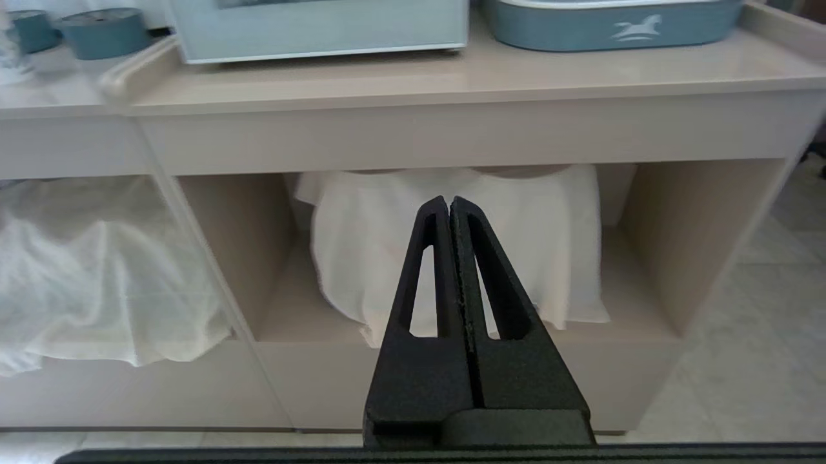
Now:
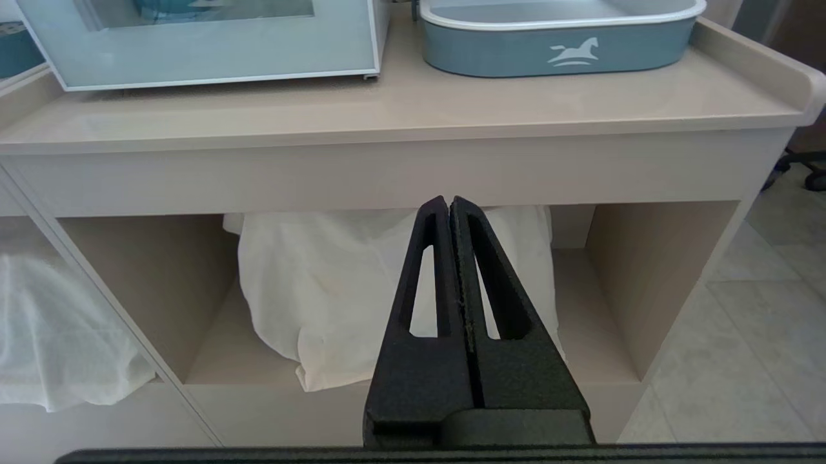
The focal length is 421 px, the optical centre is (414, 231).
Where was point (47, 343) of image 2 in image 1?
[134, 302]
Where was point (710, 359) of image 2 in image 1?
[734, 334]
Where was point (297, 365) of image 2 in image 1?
[361, 324]
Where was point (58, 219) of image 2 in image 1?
[175, 177]
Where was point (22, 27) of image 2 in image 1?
[132, 12]
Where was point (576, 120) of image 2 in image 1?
[647, 83]
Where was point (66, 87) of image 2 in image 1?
[187, 60]
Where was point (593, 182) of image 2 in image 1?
[655, 140]
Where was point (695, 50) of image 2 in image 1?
[743, 30]
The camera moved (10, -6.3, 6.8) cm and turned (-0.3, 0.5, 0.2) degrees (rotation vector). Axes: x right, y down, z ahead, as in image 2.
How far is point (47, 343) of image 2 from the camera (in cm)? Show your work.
Same point in image 1: (134, 302)
Lens distortion: small
With the camera's turn undone = (134, 302) rotated by (0.3, -0.5, -0.2) degrees = (129, 301)
Shift in x = 129 − 47 = 82 px
Pixels from centre = 129 − 414 = -285 px
Depth = (focal length × move right − pixels from centre × move ahead) / shift = (421 × 10 − (-285) × 6.8) / 82 = (4210 − (-1938)) / 82 = 6148 / 82 = 75.0 cm
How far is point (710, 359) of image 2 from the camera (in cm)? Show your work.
Same point in image 1: (734, 334)
Lens distortion: small
With the camera's turn undone = (734, 334) rotated by (0.3, -0.5, -0.2) degrees = (728, 330)
Shift in y = 330 − 359 = -29 px
Pixels from centre = 330 − 231 = 99 px
Depth = (focal length × move down − pixels from centre × move ahead) / shift = (421 × (-6.3) − 99 × 6.8) / (-29) = (-2652.3 − 673.2) / (-29) = -3325.5 / (-29) = 114.7 cm
